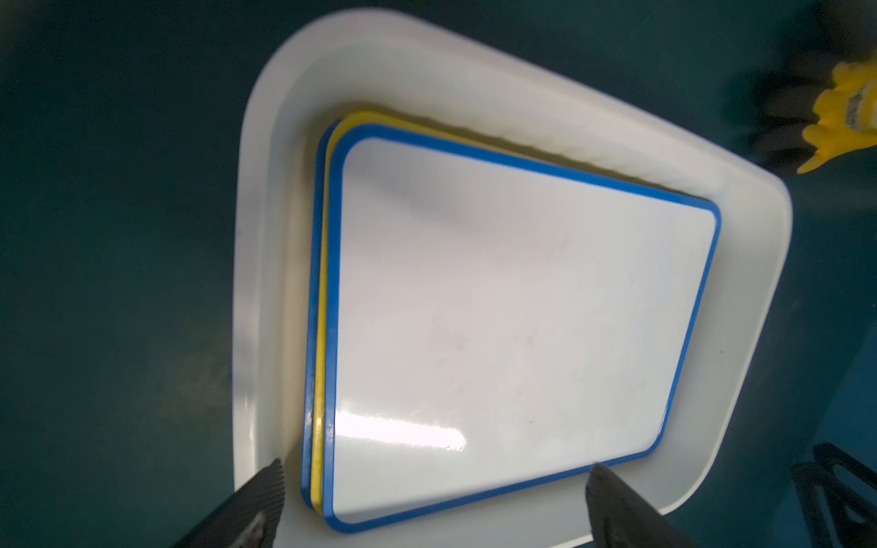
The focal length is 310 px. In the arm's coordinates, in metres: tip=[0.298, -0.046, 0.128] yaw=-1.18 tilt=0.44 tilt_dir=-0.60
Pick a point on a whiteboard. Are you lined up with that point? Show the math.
Whiteboard: pixel (512, 308)
Where the gripper would land: (380, 353)
Offset right in the image ≈ 0.083 m
Offset up in the image ≈ 0.015 m
Image right, in the arm's axes = (cos(yaw), sin(yaw)) = (cos(-1.18), sin(-1.18)) = (0.381, -0.925)
Image up, in the arm's axes = (-sin(yaw), cos(yaw)) = (0.925, 0.381)
Move = offset right × image right + offset up × image up = 0.083 × (0.381, -0.925) + 0.015 × (0.925, 0.381) = (0.045, -0.071) m
New position = tip + move = (0.298, -0.046) + (0.045, -0.071) = (0.343, -0.117) m
Length of the move = √(0.045² + (-0.071)²) = 0.084 m
Lined up (within 0.02 m)? 0.084 ≥ 0.02, so no
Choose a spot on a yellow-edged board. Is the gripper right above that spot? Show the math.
Yellow-edged board: pixel (323, 332)
Where the gripper would land: (380, 353)
Offset right in the image ≈ -0.028 m
Offset up in the image ≈ 0.014 m
Image right, in the arm's axes = (cos(yaw), sin(yaw)) = (cos(-1.18), sin(-1.18)) = (0.381, -0.925)
Image up, in the arm's axes = (-sin(yaw), cos(yaw)) = (0.925, 0.381)
Move = offset right × image right + offset up × image up = -0.028 × (0.381, -0.925) + 0.014 × (0.925, 0.381) = (0.002, 0.031) m
New position = tip + move = (0.298, -0.046) + (0.002, 0.031) = (0.300, -0.015) m
Length of the move = √(0.002² + 0.031²) = 0.031 m
Lined up (within 0.02 m)? 0.031 ≥ 0.02, so no
